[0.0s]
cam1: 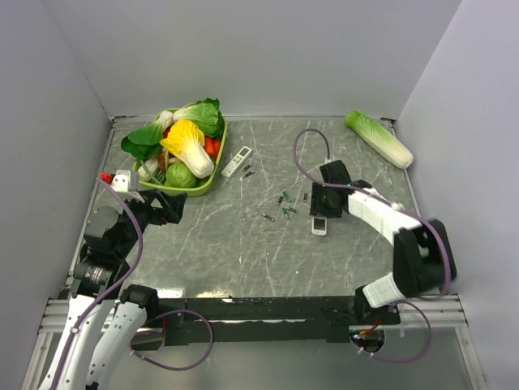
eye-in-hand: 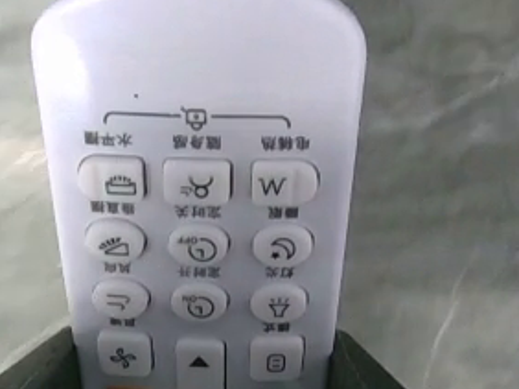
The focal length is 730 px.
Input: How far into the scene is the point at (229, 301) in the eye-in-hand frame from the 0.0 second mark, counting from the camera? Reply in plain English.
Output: The point at (229, 301) in the eye-in-hand frame from the 0.0 second mark has a depth from the camera of 120 millimetres.
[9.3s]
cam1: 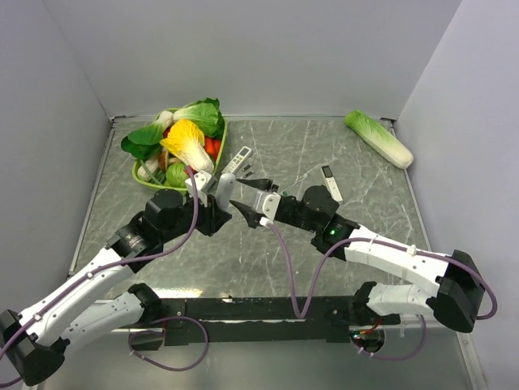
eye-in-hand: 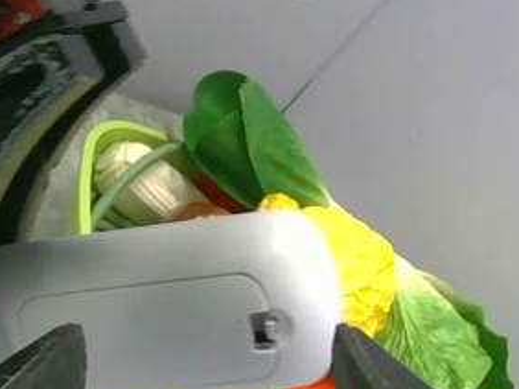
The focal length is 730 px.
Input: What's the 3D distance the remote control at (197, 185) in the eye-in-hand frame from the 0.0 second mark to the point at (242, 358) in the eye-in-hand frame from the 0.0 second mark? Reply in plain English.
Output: The distance from the remote control at (197, 185) in the eye-in-hand frame from the 0.0 second mark to the point at (242, 358) in the eye-in-hand frame from the 0.0 second mark is 34 millimetres.
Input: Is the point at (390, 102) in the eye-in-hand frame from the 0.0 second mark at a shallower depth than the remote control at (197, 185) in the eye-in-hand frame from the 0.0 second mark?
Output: No.
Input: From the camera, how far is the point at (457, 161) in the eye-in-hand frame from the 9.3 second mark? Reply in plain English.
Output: From the lens, the point at (457, 161) in the eye-in-hand frame from the 9.3 second mark is about 766 millimetres away.
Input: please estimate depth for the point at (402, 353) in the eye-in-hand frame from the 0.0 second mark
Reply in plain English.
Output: The distance from the camera to the point at (402, 353) in the eye-in-hand frame from the 0.0 second mark is 182 millimetres.
